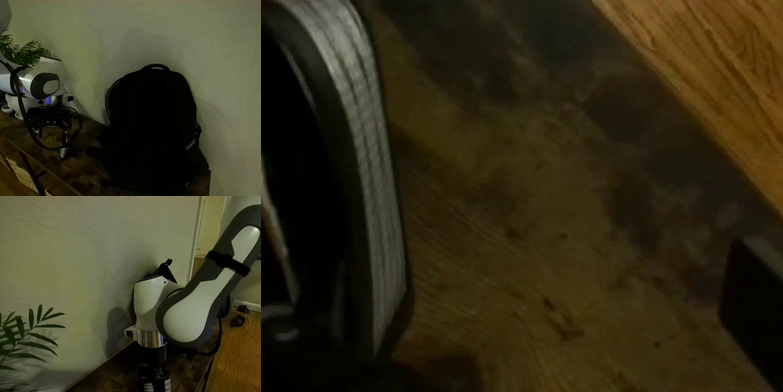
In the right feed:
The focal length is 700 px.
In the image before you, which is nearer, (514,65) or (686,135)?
(514,65)

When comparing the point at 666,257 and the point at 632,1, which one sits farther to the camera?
the point at 632,1

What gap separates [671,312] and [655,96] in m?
0.086

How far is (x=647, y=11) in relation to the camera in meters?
1.113

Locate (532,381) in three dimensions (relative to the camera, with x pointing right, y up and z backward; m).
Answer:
(0.003, -0.072, -0.275)

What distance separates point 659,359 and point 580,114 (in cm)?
10.8

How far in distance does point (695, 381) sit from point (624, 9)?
878 millimetres

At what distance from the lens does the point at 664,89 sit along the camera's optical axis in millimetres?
262

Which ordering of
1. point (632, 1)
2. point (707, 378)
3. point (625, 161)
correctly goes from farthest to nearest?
point (632, 1) > point (707, 378) > point (625, 161)

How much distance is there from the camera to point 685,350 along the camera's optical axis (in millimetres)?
295

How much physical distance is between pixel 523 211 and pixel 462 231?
0.023 meters

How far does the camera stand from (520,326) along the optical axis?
0.267 meters

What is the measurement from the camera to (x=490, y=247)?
0.835ft

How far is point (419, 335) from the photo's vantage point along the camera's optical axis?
0.832 feet

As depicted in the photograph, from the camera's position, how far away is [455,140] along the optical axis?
0.240 metres

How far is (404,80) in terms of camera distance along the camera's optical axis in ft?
0.749

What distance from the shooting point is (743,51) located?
3.898ft

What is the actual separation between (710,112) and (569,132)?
99.0cm

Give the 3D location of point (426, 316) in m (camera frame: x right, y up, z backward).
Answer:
(-0.035, -0.044, -0.252)

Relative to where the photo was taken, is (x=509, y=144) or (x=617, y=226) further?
(x=617, y=226)

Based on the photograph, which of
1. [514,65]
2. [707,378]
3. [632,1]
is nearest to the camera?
[514,65]

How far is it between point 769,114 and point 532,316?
3.478 ft

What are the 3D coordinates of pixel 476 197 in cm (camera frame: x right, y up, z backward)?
(-1.7, -0.1, -24.8)
